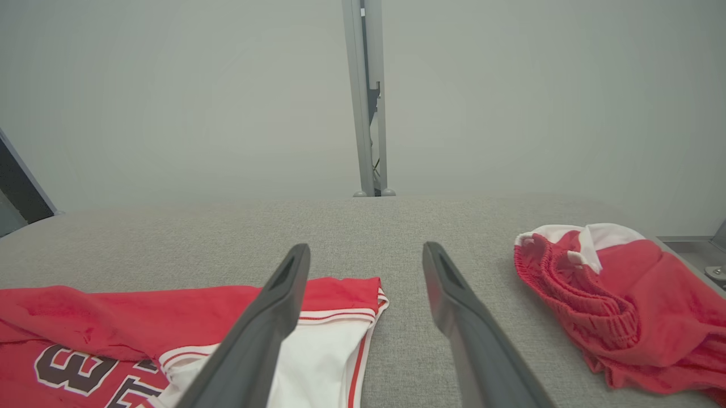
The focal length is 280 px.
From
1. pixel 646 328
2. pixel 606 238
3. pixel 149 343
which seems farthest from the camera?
pixel 606 238

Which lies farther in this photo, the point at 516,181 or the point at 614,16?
the point at 516,181

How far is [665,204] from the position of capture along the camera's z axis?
70.7 centimetres

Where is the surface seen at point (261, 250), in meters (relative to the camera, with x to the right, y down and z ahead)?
(-0.121, 0.028, 0.336)

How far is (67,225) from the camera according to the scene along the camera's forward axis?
474 mm

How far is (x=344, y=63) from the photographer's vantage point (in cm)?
60.2

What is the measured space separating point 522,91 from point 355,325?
2.114 feet

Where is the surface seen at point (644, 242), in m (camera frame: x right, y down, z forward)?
(0.257, 0.015, 0.244)

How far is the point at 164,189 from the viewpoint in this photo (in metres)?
0.793

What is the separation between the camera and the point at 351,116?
66.2 centimetres

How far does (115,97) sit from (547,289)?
3.078 ft

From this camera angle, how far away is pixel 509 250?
0.307 meters

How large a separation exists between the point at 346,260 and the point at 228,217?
223 mm

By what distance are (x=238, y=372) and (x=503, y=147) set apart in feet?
2.445

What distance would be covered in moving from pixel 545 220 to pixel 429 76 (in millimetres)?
408

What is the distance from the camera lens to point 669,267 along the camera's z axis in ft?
0.707

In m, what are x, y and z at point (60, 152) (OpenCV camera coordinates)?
(-0.837, -0.206, 0.743)

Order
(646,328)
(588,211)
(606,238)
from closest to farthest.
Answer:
(646,328) < (606,238) < (588,211)

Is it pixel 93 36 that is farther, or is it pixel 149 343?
pixel 93 36

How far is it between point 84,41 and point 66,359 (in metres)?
0.753

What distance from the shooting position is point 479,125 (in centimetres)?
64.7

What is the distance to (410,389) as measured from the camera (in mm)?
191
